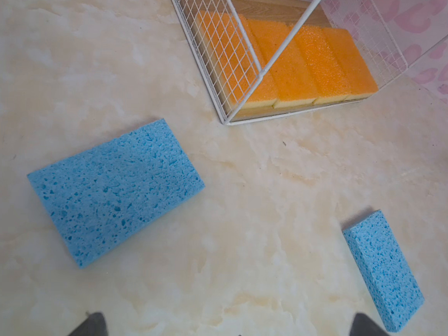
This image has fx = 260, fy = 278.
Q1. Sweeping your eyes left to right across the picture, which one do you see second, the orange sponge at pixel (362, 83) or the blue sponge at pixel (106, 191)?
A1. The orange sponge.

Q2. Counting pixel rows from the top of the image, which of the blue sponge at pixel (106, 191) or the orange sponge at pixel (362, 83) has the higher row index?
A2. The blue sponge.

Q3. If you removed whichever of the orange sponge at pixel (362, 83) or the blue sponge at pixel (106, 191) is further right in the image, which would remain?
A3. The blue sponge.

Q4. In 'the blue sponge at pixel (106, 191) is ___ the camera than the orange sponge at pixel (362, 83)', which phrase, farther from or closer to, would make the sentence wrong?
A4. Farther from.

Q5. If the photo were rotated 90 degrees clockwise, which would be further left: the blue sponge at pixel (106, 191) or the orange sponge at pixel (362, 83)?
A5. The blue sponge.

